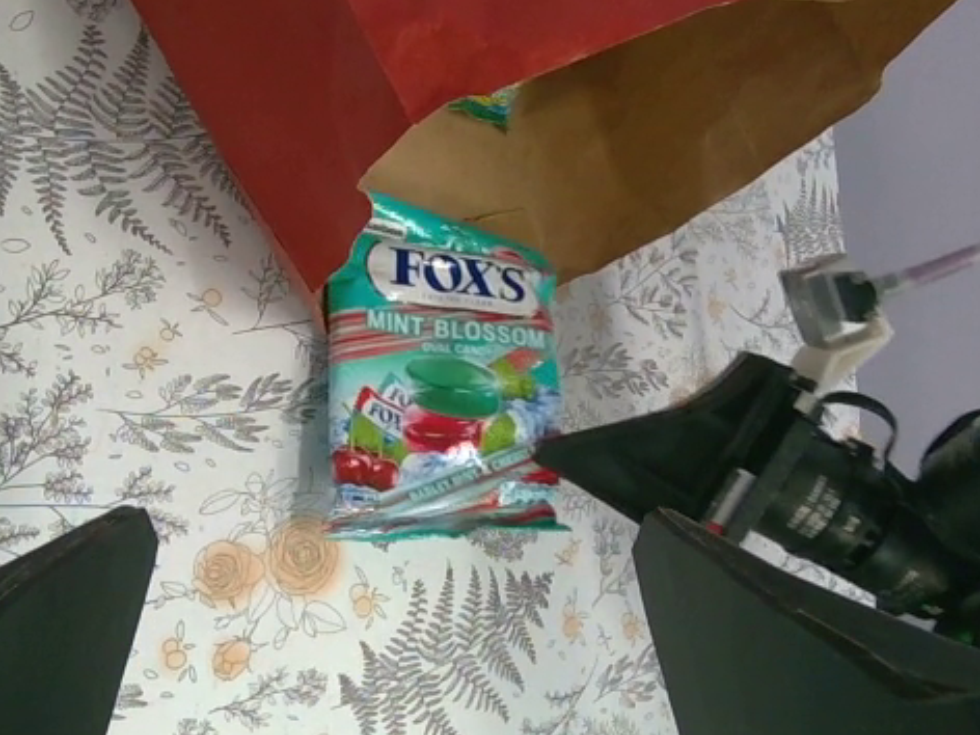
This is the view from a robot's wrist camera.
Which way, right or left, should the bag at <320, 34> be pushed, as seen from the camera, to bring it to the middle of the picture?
Right
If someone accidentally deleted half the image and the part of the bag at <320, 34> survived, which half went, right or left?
Right
